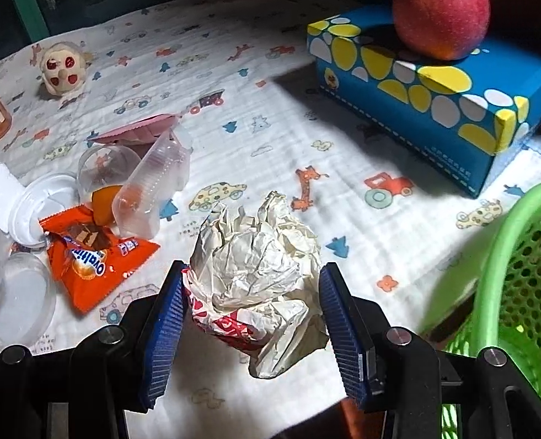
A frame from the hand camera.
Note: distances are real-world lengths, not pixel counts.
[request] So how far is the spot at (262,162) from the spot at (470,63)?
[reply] It's about 20.8 cm.
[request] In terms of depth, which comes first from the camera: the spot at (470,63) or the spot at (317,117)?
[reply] The spot at (470,63) is nearer.
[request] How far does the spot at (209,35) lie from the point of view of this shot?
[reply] I'd estimate 51.7 cm.
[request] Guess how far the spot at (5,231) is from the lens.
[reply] 28.5 cm.
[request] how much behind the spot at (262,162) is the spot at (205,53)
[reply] About 16.1 cm further away.
